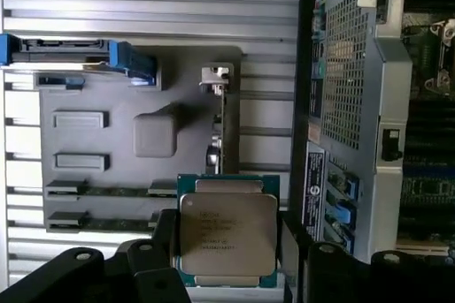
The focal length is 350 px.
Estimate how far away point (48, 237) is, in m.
0.394
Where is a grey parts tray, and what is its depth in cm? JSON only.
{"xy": [104, 158], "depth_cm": 36.9}
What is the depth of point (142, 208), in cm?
37.5
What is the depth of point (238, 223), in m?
0.139
